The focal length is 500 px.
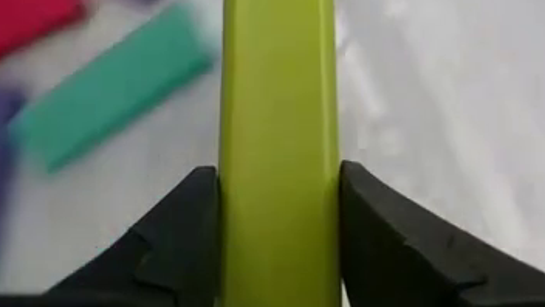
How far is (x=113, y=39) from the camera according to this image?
18.6cm

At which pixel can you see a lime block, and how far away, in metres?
(276, 137), 0.098 metres

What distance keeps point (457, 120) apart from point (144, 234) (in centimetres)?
14.7

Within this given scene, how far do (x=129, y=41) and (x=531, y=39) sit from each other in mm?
144

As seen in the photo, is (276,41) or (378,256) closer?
(378,256)

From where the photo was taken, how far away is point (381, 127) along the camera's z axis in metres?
0.19

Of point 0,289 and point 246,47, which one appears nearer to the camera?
point 246,47

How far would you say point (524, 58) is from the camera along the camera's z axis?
18.7 centimetres

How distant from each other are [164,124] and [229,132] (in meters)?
0.10

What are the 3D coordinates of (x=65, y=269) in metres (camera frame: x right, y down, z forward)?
(-0.082, 0.046, 0.197)

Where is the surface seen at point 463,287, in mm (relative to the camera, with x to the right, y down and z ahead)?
(22, 15, 62)

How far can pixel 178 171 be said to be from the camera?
193 millimetres

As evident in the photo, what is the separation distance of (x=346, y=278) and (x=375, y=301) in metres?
0.01

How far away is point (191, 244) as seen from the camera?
0.07 meters

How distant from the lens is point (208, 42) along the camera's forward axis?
175 millimetres

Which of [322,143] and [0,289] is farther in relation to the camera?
[0,289]

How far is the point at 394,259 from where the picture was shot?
0.248 feet

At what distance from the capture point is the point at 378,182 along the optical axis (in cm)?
9.8
